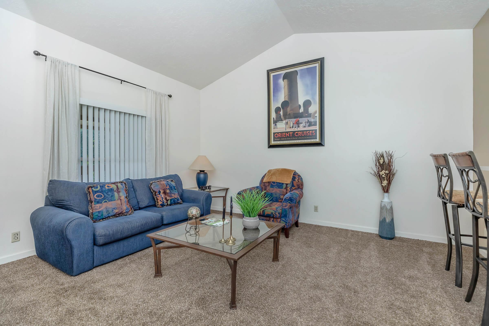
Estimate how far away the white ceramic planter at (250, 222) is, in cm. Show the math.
Edges: (242, 222), (259, 222)
Actual size ≈ 17.8 cm
Size in pixels = 259 - 242 = 17 px
Focal length ≈ 230 px
Depth = focal length × actual size / size in pixels = 230 × 17.8 / 17 = 240.8 cm
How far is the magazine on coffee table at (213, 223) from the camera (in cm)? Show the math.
Edges: (201, 222), (229, 222)
Actual size ≈ 32.0 cm
Size in pixels = 229 - 201 = 28 px
Depth = focal length × actual size / size in pixels = 230 × 32.0 / 28 = 262.9 cm
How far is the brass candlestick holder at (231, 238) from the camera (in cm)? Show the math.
Edges: (232, 215), (230, 245)
Actual size ≈ 26.0 cm
Size in pixels = √((232 - 230)² + (245 - 215)²) = 30 px
Depth = focal length × actual size / size in pixels = 230 × 26.0 / 30 = 199.3 cm
